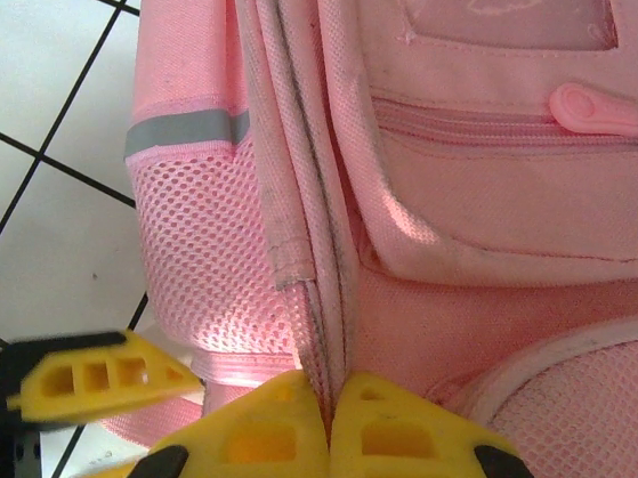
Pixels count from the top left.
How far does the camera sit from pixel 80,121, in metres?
0.255m
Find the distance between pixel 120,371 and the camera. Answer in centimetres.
16.2cm
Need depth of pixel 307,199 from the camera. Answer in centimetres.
8.9cm
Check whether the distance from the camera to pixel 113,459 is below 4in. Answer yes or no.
no
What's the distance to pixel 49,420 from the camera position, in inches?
5.8in
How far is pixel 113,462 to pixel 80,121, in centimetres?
18.5cm
